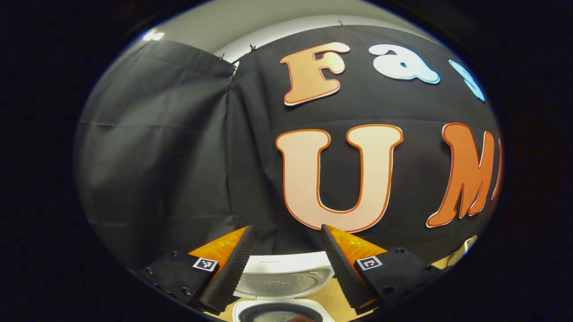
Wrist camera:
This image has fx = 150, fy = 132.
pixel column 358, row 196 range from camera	294 mm.
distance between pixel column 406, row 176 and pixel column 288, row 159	321 mm.
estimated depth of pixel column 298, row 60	443 mm.
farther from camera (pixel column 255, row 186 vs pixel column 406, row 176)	Pixel column 255, row 186.
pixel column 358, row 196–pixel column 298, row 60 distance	595 mm.
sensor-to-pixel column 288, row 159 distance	416 mm.
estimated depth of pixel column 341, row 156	323 mm.
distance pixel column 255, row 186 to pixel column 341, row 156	345 mm.
